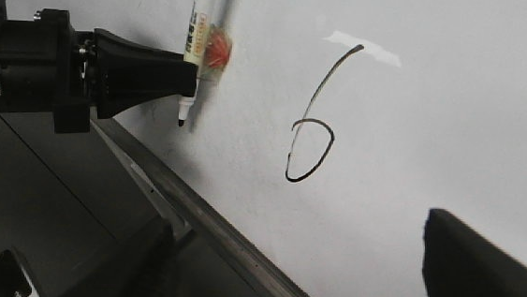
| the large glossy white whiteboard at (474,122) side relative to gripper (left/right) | right |
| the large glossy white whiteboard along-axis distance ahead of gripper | 120 mm |
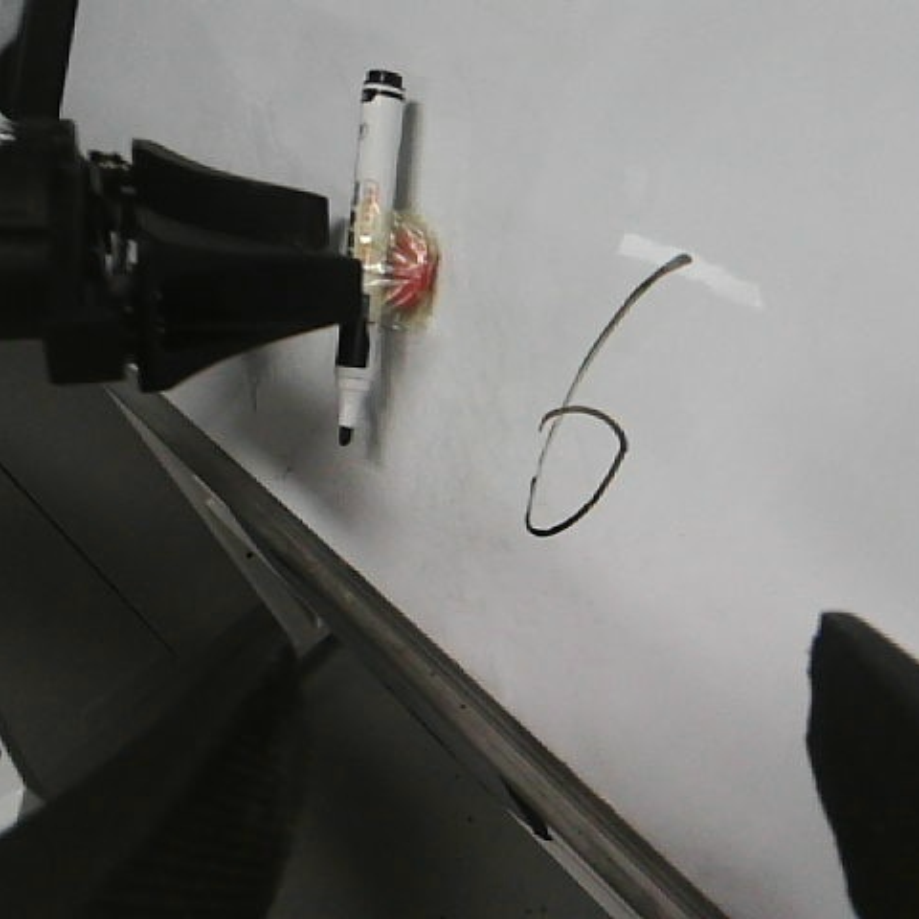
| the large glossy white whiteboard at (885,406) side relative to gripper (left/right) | right |
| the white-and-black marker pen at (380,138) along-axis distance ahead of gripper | 262 mm |
